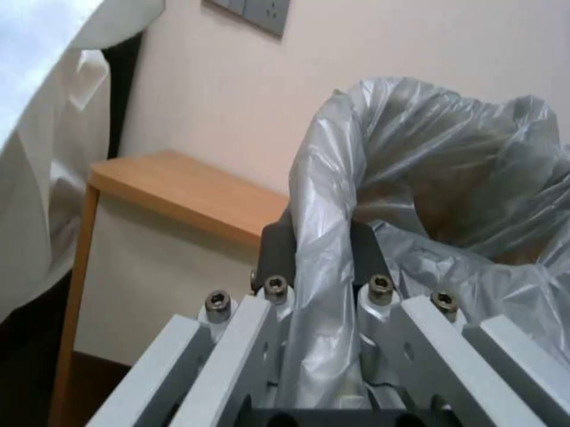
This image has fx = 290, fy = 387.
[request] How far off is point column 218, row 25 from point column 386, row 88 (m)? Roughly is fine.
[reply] 0.56 meters
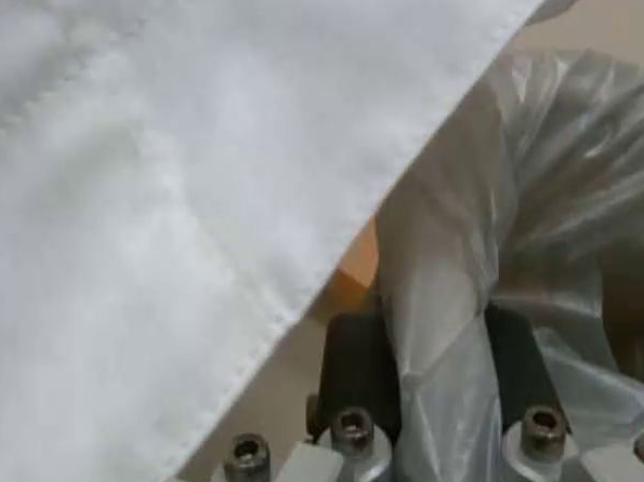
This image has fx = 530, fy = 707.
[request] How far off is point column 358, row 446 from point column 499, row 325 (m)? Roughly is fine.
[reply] 0.04 meters
